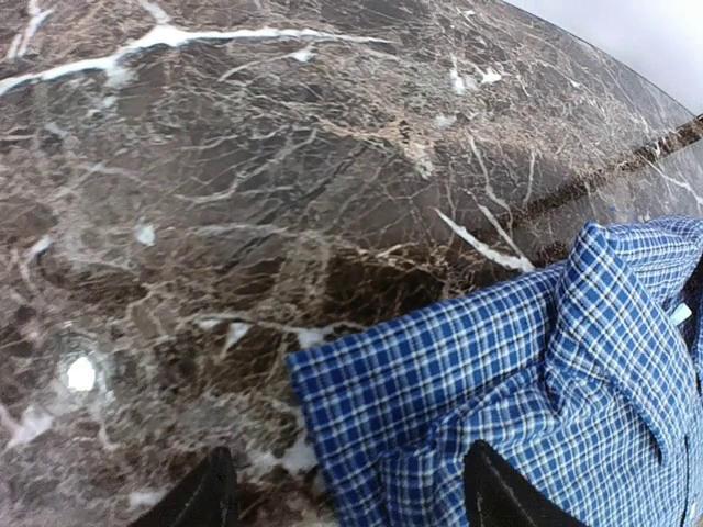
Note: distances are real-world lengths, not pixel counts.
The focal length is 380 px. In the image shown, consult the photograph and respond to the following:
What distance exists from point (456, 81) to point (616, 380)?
149 mm

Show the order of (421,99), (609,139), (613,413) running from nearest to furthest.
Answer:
1. (613,413)
2. (421,99)
3. (609,139)

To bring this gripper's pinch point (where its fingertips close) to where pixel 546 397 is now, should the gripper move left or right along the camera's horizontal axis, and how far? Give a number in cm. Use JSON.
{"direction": "right", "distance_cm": 6.5}

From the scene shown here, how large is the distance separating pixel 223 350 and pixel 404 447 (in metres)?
0.059

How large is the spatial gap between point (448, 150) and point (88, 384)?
0.158 m

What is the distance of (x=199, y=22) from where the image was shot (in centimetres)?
12.7

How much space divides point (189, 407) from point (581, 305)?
0.125 metres

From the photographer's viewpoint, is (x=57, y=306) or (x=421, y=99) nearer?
(x=57, y=306)

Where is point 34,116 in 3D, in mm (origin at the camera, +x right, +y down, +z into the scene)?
(-112, -54, 98)

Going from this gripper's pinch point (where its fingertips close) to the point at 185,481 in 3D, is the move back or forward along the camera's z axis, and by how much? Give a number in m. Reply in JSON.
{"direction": "back", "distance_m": 0.022}

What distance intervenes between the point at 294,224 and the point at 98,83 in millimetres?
94

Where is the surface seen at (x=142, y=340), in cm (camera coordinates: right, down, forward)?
(-5.8, 2.2, 9.8)

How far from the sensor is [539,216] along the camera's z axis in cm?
16.1

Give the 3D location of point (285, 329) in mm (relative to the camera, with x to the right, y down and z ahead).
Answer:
(-17, 20, 112)

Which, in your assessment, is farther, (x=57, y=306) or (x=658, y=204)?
(x=658, y=204)

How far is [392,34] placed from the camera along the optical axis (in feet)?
0.521

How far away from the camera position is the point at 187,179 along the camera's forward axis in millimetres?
113

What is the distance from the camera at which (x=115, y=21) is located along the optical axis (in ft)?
0.379

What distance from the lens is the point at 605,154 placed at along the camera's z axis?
0.662ft

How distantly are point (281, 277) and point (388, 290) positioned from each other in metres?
0.036

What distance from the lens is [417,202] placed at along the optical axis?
0.139 metres

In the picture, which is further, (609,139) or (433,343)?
(609,139)

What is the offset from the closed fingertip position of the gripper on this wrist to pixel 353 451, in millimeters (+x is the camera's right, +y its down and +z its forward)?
(1, -1, 6)

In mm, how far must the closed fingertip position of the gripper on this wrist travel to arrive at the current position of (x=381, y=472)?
11

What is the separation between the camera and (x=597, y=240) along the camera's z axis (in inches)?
3.99

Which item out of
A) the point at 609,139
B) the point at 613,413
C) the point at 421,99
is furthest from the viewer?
the point at 609,139

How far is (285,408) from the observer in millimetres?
107
